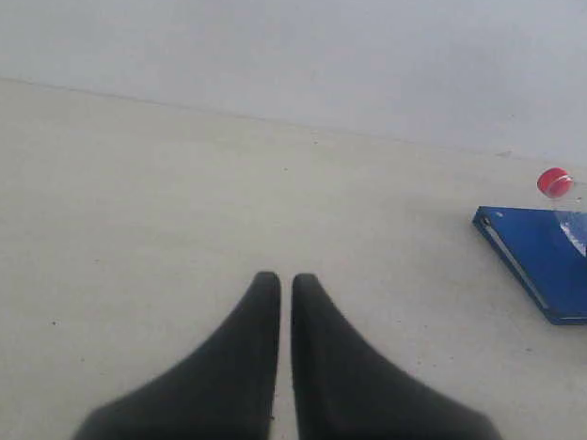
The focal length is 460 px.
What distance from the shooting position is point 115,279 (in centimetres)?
34.6

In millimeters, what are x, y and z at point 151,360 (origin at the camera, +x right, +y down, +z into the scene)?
(-89, 88, 296)

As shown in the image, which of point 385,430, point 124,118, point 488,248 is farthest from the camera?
point 124,118

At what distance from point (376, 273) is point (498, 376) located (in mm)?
121

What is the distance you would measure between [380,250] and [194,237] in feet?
0.567

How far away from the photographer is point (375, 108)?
2.130ft

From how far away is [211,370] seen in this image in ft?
0.231

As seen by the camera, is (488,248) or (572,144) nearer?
(488,248)

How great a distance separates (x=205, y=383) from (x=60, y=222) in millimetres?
372

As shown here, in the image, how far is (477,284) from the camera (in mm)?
422

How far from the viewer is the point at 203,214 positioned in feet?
1.433

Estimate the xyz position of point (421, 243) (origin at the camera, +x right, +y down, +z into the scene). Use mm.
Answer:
(127, 23, 461)

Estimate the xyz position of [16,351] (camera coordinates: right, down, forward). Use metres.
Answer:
(-0.165, 0.078, 0.283)

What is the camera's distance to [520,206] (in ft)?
1.849

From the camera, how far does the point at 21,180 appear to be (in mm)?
430

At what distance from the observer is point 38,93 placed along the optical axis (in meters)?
0.599

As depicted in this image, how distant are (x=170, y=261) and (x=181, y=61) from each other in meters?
0.339

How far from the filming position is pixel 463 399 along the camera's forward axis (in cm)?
31.6

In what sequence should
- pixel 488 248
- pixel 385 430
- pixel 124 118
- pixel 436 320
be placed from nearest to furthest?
pixel 385 430
pixel 436 320
pixel 488 248
pixel 124 118

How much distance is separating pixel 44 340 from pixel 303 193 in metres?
0.286

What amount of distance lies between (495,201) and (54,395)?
494 mm

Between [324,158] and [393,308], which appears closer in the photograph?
[393,308]

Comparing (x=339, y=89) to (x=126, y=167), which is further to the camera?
(x=339, y=89)
